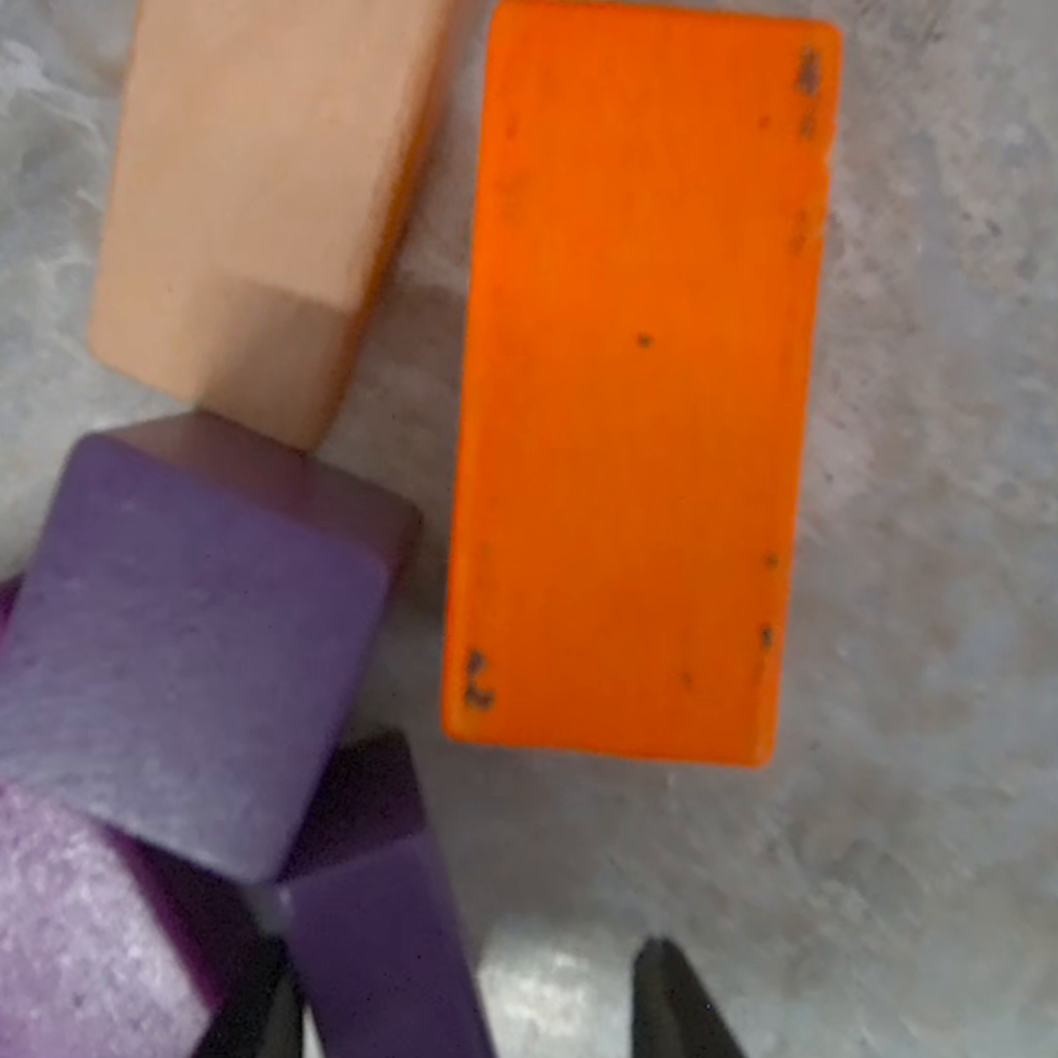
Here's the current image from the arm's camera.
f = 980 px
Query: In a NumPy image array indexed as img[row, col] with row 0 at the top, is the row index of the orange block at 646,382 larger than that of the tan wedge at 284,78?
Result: yes
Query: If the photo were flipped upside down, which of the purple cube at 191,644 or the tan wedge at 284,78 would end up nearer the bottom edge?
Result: the tan wedge
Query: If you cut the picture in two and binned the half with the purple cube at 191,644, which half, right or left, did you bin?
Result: left
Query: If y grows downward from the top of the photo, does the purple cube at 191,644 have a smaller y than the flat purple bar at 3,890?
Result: yes
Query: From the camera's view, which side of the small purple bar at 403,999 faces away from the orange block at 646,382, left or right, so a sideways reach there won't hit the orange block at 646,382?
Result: left
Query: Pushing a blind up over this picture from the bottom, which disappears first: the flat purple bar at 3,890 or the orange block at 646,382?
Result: the flat purple bar
